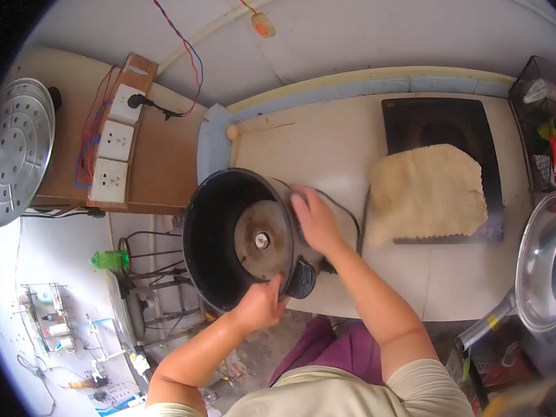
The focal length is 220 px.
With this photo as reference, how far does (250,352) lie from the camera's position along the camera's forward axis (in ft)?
4.754

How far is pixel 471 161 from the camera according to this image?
0.938 feet

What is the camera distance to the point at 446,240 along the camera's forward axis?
34.3 cm

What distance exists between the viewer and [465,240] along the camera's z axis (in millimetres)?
327

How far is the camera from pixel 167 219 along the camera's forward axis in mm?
1356

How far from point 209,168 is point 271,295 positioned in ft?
1.482

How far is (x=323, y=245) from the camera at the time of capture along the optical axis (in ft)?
1.059

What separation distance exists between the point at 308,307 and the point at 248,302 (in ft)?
0.916

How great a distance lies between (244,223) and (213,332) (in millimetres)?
287

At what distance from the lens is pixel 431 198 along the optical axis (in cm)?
33.5

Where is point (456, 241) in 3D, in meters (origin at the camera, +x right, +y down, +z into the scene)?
(0.380, 0.065, 0.336)

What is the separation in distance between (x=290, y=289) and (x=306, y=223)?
11.2 cm

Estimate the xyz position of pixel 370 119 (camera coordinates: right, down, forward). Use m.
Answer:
(0.242, -0.243, 0.502)

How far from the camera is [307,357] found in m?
0.472

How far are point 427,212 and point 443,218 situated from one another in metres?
0.038

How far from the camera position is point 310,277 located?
32.3 cm

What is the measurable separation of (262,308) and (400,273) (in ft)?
1.167

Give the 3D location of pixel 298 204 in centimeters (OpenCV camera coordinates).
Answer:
(3.2, -0.6, 33.0)
